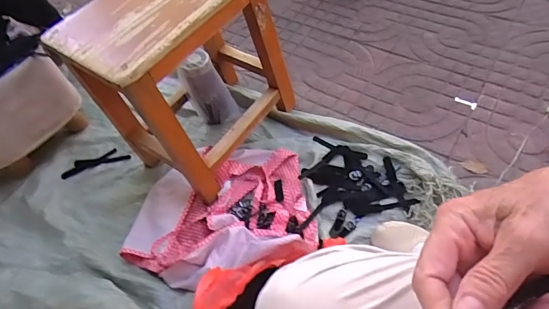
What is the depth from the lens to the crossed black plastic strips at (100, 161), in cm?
95.5
